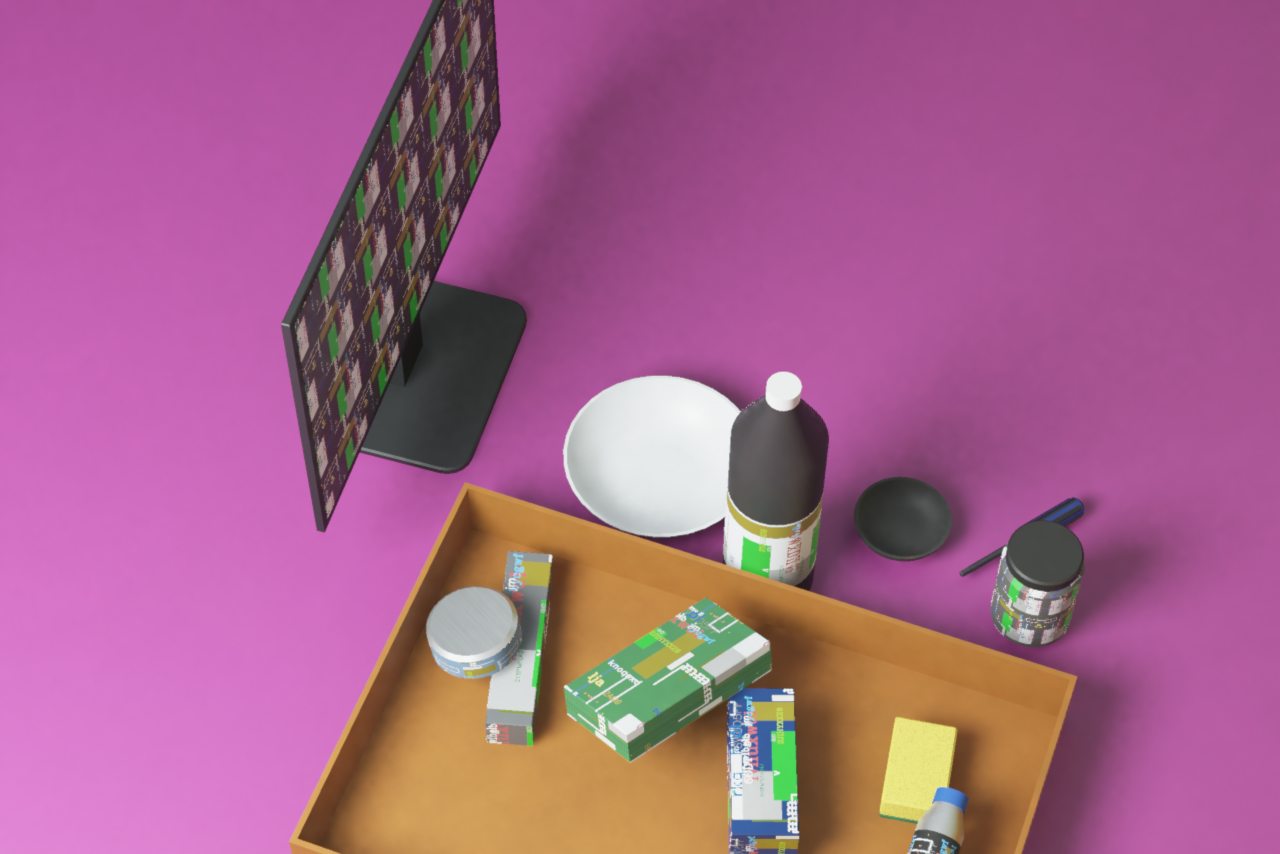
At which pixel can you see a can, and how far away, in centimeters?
(474, 632), 244.6 centimeters

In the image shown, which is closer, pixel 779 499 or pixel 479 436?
pixel 779 499

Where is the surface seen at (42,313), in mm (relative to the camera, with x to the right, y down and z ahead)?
(-613, -116, 2747)

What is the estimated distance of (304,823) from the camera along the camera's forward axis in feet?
7.676

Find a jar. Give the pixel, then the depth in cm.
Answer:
(1037, 583), 243.8 cm

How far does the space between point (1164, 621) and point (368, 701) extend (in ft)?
2.484

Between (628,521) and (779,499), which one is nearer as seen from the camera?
(779,499)

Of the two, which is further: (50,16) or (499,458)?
(50,16)

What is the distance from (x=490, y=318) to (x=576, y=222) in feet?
0.523

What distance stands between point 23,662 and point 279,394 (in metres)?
0.377

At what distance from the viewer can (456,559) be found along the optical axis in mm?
2577

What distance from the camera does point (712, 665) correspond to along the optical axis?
2.397 metres

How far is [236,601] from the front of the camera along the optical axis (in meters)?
2.554

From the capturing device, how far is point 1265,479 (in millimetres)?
2640

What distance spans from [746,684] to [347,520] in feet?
1.466

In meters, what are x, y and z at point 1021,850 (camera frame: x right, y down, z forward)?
(0.332, 0.368, 2.329)

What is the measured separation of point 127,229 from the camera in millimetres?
2810

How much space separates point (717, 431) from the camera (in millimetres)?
2647

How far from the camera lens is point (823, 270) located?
278.4cm
